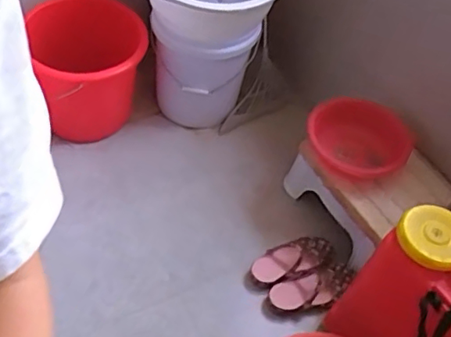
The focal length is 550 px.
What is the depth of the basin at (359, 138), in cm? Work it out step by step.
Opposite edges: (307, 138), (413, 138)
Actual span ≈ 26.7 cm
Span in pixels = 413 − 307 = 106 px
Depth = focal length × actual span ÷ span in pixels = 550 × 26.7 ÷ 106 = 138.5 cm
